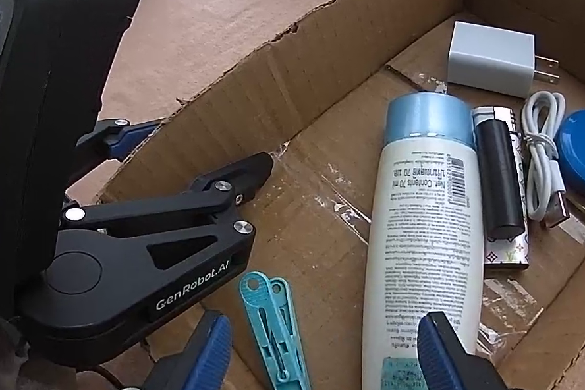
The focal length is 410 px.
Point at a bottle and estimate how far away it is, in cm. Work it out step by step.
Location: (425, 236)
Endpoints: (368, 253), (483, 261)
Apparent span = √((483 − 368)² + (261 − 253)²) = 115 px
Actual span ≈ 4.6 cm
Distance from the camera = focal length × actual span ÷ apparent span = 410 × 4.6 ÷ 115 = 16.4 cm
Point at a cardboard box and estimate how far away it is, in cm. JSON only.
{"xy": [307, 97], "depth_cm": 20.6}
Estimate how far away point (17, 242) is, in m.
0.08
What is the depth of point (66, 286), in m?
0.10
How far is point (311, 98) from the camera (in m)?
0.21
